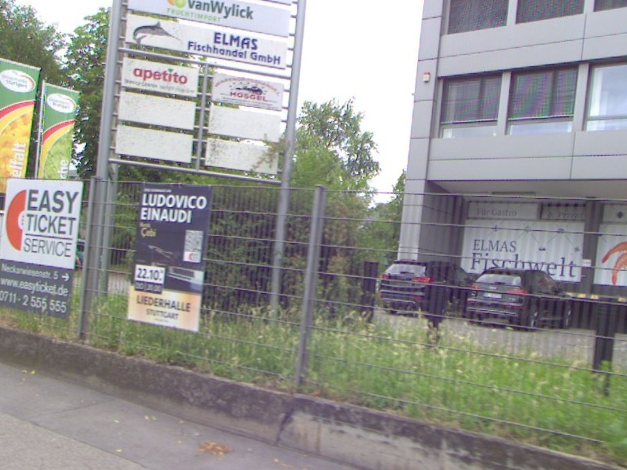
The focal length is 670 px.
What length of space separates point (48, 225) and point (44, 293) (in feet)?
2.13

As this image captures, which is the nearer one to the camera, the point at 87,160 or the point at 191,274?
the point at 191,274

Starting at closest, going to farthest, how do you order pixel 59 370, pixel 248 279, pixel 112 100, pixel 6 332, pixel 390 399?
1. pixel 390 399
2. pixel 59 370
3. pixel 6 332
4. pixel 112 100
5. pixel 248 279

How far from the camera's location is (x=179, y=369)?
18.2ft

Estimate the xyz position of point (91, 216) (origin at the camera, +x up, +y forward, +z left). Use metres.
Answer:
(0.17, 6.40, 2.10)

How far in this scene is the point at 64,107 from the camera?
98.9 ft

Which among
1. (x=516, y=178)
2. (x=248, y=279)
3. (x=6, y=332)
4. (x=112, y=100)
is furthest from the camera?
(x=516, y=178)

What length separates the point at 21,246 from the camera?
22.8 ft

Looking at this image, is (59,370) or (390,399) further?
(59,370)

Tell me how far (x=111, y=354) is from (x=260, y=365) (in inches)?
54.9

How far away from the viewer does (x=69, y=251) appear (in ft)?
21.3

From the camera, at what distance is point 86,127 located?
39.1 meters

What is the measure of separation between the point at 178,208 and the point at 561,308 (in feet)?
10.7

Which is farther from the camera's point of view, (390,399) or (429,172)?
(429,172)

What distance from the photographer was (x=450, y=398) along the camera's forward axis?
4868 mm

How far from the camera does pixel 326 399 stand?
16.4 feet

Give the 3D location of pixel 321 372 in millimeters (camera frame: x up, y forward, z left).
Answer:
(-1008, 5051, -62)

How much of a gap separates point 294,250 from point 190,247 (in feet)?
8.01

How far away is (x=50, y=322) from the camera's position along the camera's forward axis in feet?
22.0

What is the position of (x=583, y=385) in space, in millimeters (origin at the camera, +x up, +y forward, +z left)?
(-1141, 5247, -2121)

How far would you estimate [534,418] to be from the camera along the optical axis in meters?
4.48

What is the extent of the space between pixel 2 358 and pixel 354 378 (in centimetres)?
386

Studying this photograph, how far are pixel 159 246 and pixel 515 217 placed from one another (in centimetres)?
2082
